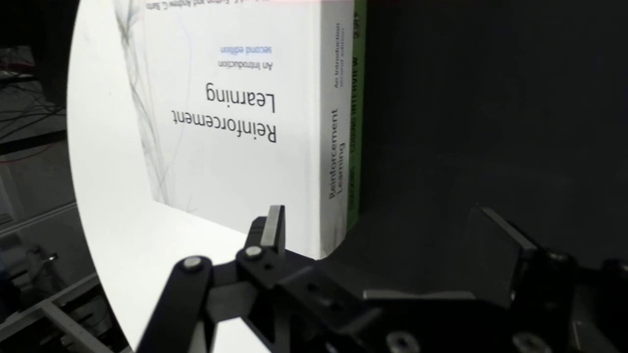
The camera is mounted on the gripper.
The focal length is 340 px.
How far into the scene is the surface at (470,42), counting from the camera?
0.214 meters.
In the actual world, the surface at (41,169) is how far from the surface at (470,42)?
3.146 meters.
Where along the depth axis is the surface at (41,169), counting from the camera?
2.539 meters.
Depth order question: does the surface at (62,193) come after the surface at (502,186) going away from the camera? Write 1 for yes and 0 for no.
1
Estimate the real-world distance between the surface at (62,193) and the surface at (311,182).
2.942 meters.
